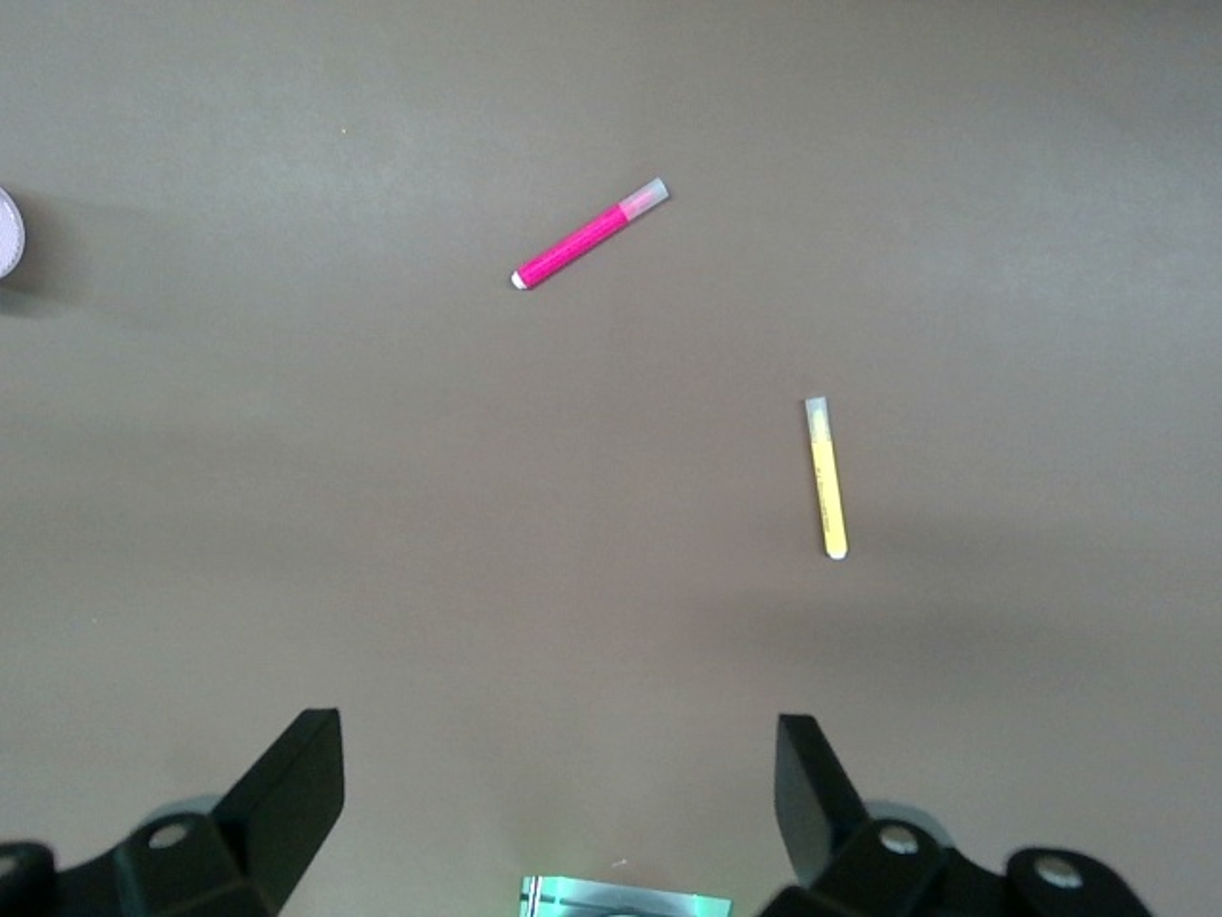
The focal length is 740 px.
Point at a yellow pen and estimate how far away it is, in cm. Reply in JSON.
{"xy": [816, 405], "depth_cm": 58.0}
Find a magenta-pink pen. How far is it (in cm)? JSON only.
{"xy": [652, 195], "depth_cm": 55.0}
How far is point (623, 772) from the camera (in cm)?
65.0
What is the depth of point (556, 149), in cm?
55.0
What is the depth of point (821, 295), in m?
0.57
